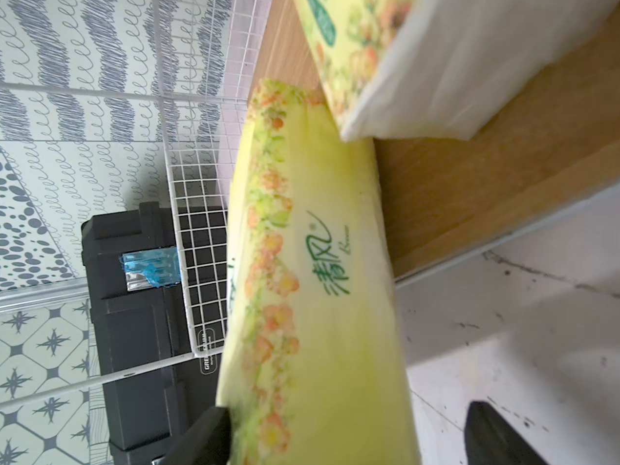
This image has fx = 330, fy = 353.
Left or right of the claw is the big black toolbox located at [135, 278]? Answer in JSON.
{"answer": "left"}
how far till the fingertips are even with the big black toolbox located at [135, 278]
Report lengths in centimeters. Answer in JSON.
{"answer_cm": 29.0}
